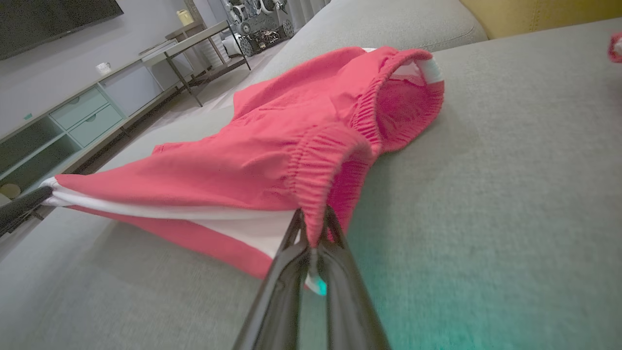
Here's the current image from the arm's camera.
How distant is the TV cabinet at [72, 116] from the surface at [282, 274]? 245.5 centimetres.
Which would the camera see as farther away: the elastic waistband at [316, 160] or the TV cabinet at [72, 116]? The TV cabinet.
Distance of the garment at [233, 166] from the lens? 13.9 centimetres.
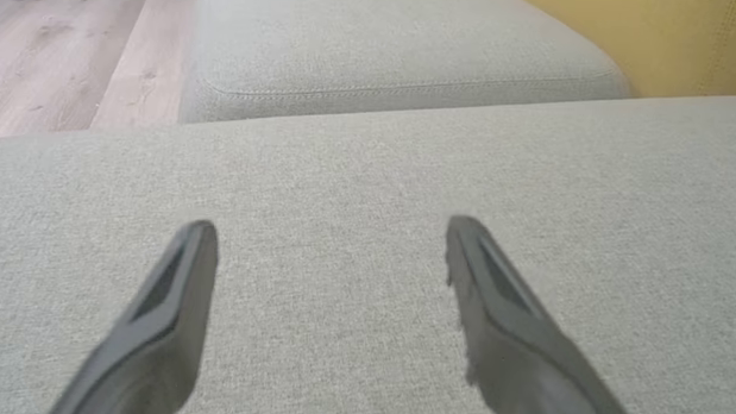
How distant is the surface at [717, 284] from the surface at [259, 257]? 24.3 centimetres.
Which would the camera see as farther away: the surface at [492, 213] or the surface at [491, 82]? The surface at [491, 82].
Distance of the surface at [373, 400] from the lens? 25.0 centimetres.
